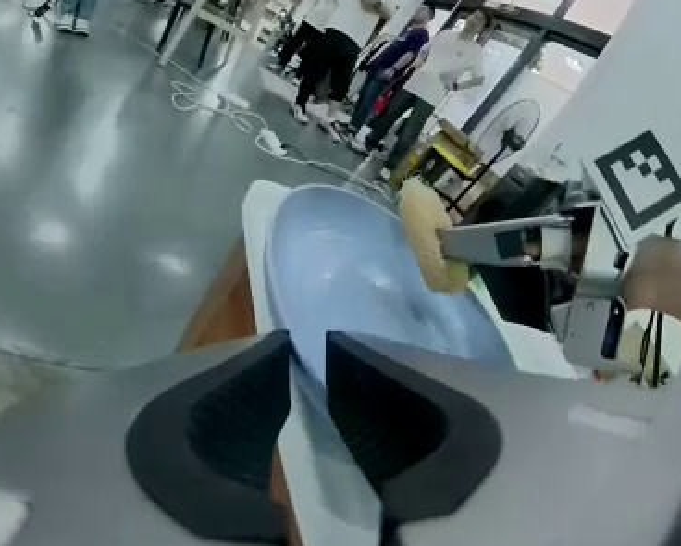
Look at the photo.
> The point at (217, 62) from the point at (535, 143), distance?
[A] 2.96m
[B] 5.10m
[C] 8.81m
[A] 2.96m
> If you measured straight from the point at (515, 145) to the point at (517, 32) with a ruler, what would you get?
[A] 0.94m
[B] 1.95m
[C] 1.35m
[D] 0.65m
[B] 1.95m
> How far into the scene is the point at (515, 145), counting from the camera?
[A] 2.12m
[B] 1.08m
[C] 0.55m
[A] 2.12m
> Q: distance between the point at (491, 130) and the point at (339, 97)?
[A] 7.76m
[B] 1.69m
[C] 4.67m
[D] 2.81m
[B] 1.69m
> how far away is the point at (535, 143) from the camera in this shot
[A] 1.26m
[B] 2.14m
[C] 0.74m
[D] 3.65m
[B] 2.14m
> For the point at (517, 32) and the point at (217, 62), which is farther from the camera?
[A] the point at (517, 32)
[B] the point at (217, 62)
[A] the point at (517, 32)
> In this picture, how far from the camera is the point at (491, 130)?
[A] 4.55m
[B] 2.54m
[B] 2.54m
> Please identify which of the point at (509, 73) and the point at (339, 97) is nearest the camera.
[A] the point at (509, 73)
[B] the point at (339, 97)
[B] the point at (339, 97)
